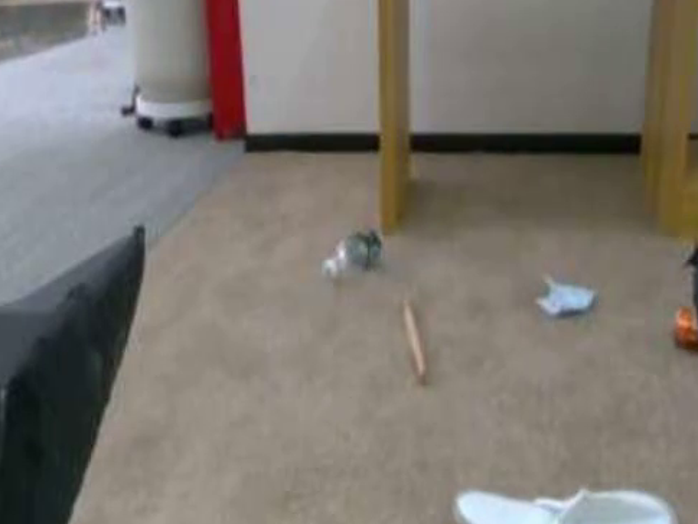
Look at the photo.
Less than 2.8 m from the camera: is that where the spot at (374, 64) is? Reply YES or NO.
YES

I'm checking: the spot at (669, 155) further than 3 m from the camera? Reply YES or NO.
NO

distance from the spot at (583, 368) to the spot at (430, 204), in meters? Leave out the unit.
0.73

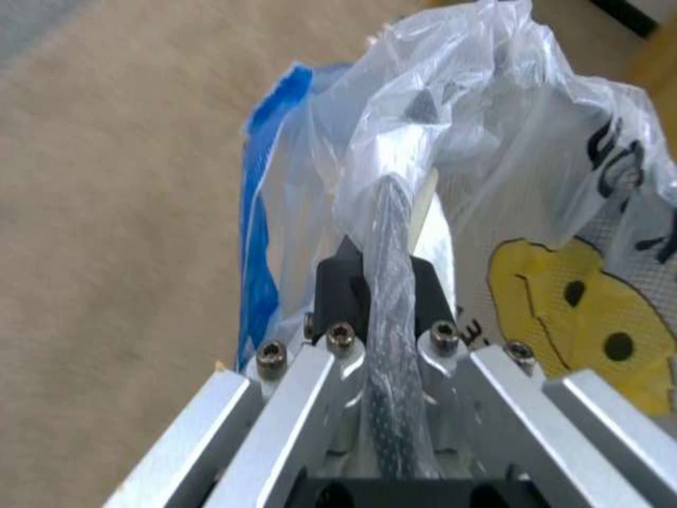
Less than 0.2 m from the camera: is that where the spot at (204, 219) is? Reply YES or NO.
NO

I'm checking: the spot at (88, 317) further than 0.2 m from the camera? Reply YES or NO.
YES

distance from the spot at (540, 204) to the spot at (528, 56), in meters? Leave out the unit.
0.07

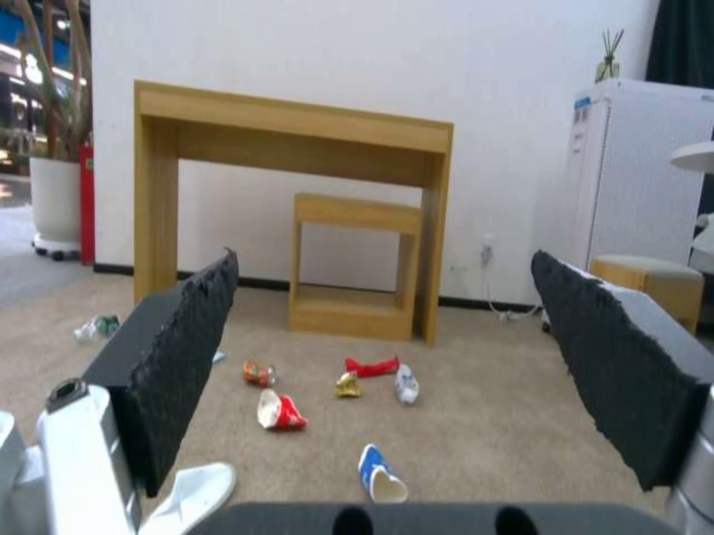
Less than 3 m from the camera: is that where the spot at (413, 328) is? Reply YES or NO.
YES

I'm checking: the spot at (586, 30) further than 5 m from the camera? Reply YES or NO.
NO

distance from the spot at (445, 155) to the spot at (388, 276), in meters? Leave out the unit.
0.79

